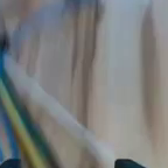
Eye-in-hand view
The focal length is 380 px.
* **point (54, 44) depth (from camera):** 22.5 centimetres
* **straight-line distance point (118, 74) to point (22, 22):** 6.6 centimetres
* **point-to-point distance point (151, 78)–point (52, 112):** 6.2 centimetres
